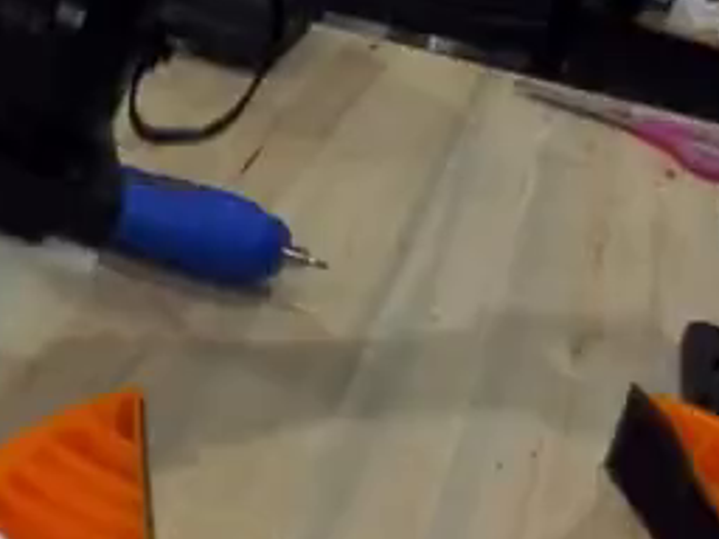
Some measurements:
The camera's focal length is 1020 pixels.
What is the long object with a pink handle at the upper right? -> It looks like a pair of scissors
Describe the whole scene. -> A pale wooden surface fills most of the view, with parts of an orange and black gripper at the lower corners. On the left, a blue rounded tool with a thin metal tip sticks out of something black, with a dark cable above it. Something with a pink end lies at the upper right, and the background along the top is dark.
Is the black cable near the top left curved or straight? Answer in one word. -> Curved
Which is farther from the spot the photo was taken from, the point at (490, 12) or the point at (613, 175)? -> the point at (490, 12)
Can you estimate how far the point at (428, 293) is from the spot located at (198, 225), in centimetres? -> ~13.9 cm
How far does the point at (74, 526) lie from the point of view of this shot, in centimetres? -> ~14.9 cm
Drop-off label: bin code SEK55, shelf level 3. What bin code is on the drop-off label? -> SEK55
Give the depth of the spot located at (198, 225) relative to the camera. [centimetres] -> ~54.0 cm
